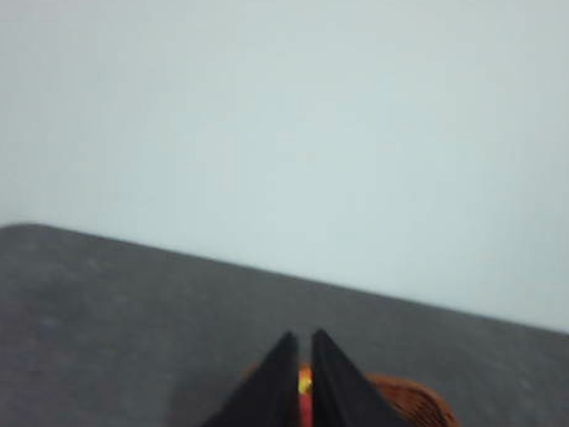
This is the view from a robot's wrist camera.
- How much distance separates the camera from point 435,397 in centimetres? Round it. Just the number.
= 54
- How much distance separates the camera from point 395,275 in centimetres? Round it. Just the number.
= 84
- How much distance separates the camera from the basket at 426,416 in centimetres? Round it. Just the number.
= 53
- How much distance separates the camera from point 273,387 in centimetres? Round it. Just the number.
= 10
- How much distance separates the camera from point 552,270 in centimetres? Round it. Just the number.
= 84
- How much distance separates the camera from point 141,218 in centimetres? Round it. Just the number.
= 78
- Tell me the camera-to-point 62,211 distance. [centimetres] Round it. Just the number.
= 78
